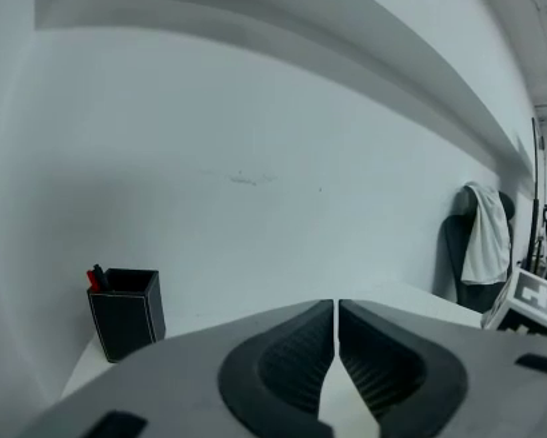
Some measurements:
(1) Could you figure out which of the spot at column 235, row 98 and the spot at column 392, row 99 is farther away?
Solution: spot at column 392, row 99
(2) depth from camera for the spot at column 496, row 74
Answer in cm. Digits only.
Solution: 45.9
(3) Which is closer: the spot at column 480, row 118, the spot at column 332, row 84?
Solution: spot at column 332, row 84
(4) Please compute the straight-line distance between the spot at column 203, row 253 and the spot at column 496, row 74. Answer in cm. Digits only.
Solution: 149.9
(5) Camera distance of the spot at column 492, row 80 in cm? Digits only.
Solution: 44.8
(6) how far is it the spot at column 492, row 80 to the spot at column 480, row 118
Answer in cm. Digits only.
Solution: 23.1
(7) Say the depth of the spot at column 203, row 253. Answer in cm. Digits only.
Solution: 40.7
